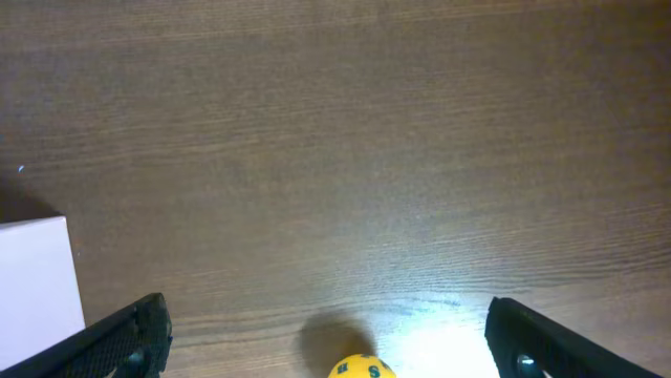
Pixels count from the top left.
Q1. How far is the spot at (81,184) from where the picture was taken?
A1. It's about 11.2 inches away.

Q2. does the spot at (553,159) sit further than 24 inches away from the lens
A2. nope

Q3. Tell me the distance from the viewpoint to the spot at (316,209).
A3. Approximately 12.2 inches.

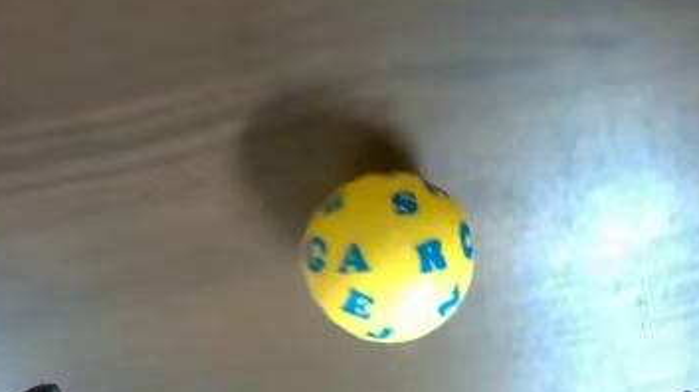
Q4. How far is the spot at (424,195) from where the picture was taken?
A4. It's about 9.2 inches away.

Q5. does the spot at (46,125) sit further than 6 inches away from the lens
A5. yep

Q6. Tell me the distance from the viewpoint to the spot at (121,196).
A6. Approximately 10.5 inches.

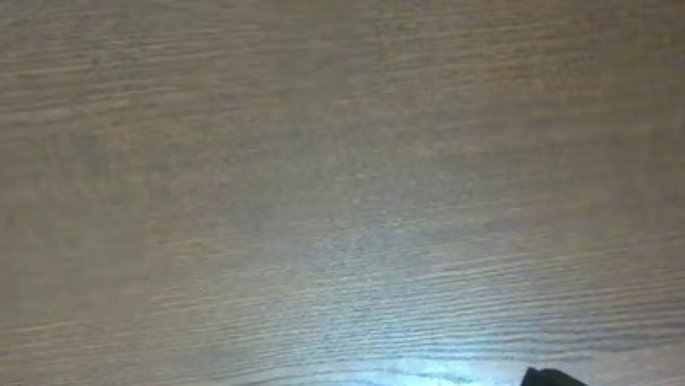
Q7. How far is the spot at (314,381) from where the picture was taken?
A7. It's about 12.8 inches away.

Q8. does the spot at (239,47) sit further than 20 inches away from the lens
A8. nope

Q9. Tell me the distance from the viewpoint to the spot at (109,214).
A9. Approximately 11.3 inches.

